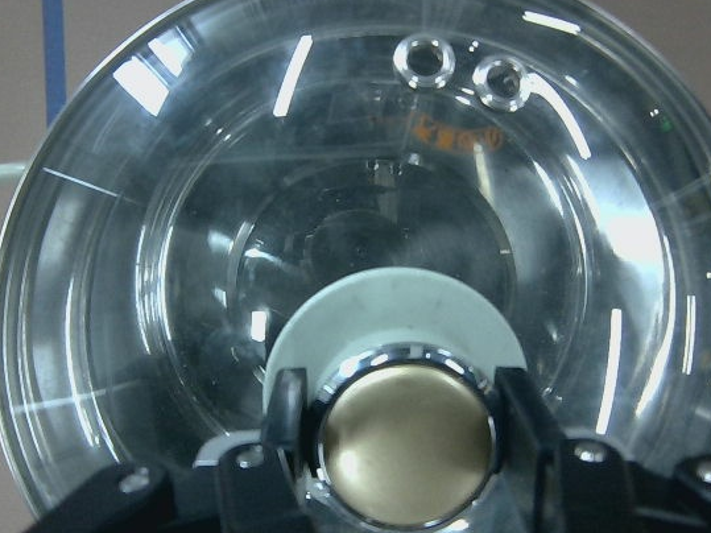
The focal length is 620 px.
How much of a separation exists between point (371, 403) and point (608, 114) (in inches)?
4.69

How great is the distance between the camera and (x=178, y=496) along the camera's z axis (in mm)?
107

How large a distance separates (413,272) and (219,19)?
0.095 meters

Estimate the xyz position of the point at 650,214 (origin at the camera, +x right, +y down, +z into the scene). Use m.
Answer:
(0.094, -0.017, 0.195)

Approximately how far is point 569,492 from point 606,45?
133 millimetres

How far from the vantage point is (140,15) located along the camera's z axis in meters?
0.300

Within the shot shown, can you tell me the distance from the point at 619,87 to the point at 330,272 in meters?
0.108

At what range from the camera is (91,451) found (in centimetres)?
20.2

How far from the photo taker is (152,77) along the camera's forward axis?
0.603 ft

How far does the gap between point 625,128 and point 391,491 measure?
129 mm

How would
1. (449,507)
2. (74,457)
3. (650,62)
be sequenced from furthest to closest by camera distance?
1. (74,457)
2. (650,62)
3. (449,507)

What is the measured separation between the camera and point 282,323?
218 millimetres

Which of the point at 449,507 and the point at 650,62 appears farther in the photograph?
the point at 650,62

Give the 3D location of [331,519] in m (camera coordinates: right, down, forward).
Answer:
(-0.007, 0.079, 0.193)

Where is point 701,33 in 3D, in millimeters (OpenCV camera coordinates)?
(175, -118, 308)

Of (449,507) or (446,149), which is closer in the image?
(449,507)

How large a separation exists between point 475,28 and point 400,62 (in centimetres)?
2.5

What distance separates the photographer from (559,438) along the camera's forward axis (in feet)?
0.384

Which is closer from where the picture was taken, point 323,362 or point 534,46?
point 323,362

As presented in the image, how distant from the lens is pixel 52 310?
193 millimetres

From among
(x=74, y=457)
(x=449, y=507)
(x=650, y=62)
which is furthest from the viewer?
(x=74, y=457)

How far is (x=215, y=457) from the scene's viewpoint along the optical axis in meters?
0.111

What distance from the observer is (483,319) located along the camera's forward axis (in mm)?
159
